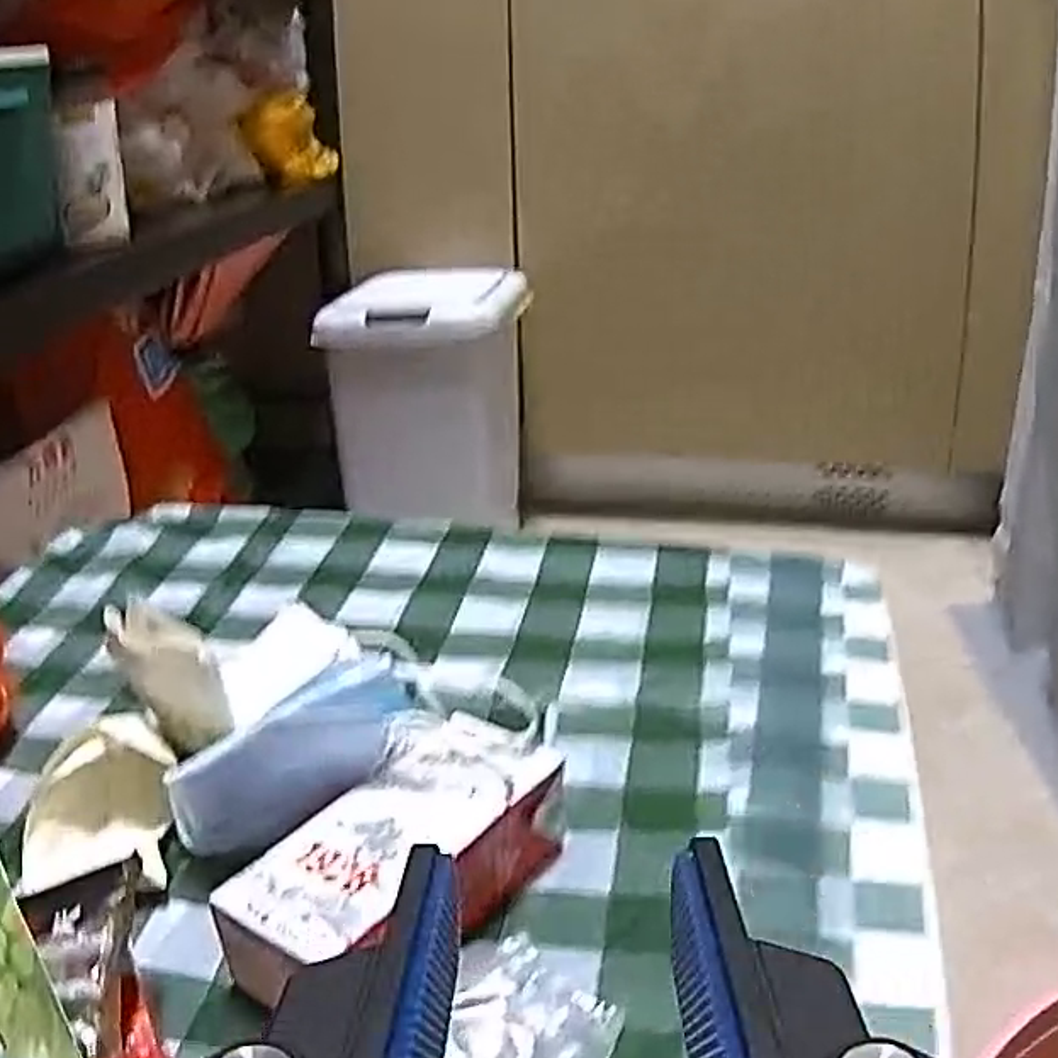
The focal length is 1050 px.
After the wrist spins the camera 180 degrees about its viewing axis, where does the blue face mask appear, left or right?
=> Right
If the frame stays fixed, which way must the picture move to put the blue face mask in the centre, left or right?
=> Right
